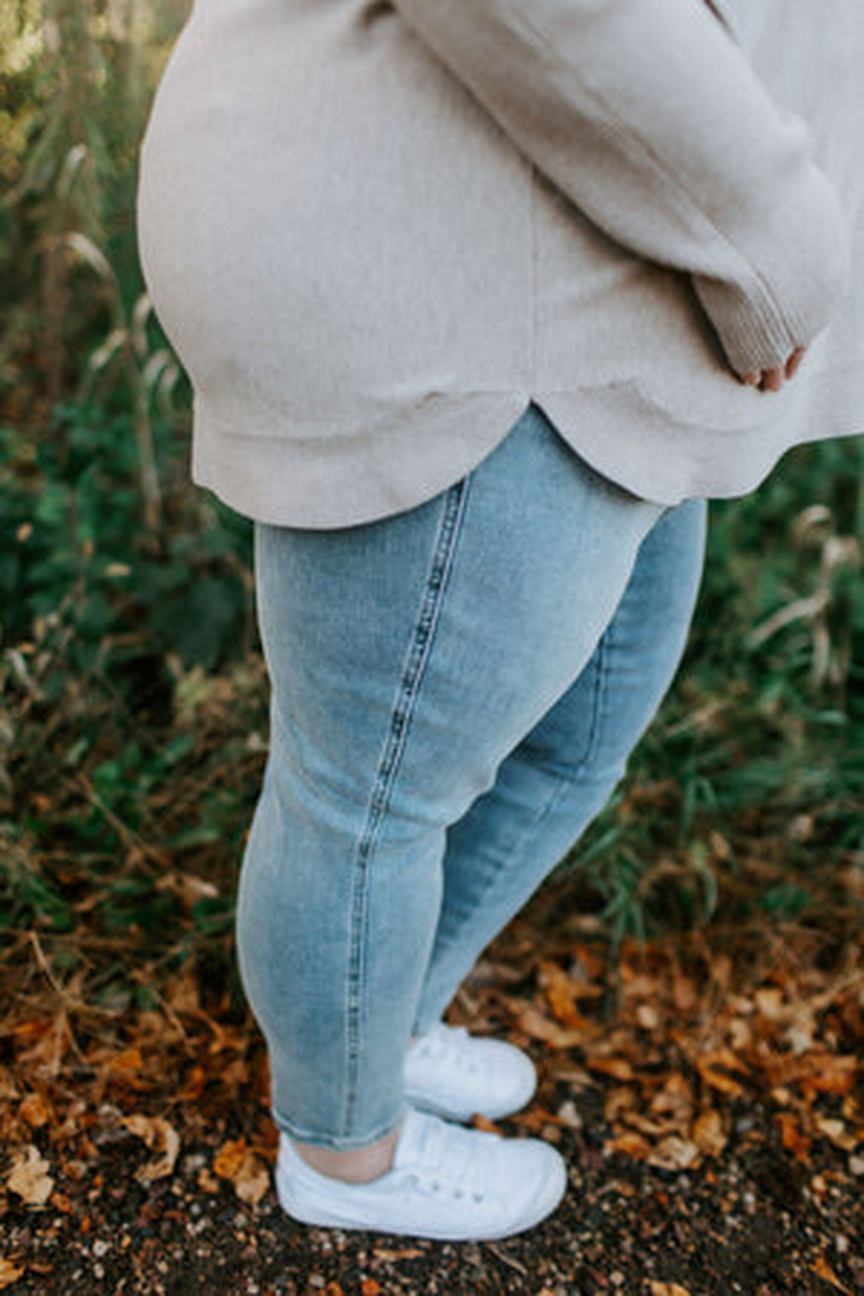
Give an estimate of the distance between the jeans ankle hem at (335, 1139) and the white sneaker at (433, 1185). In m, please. It comes to 0.153 metres.
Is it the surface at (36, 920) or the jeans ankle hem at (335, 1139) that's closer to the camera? Should be the jeans ankle hem at (335, 1139).
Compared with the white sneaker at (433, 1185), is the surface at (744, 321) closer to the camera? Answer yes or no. yes
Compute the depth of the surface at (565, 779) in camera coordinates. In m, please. The depth is 1.455 metres.
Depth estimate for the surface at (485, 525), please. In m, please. Estimated at 1.066 metres.
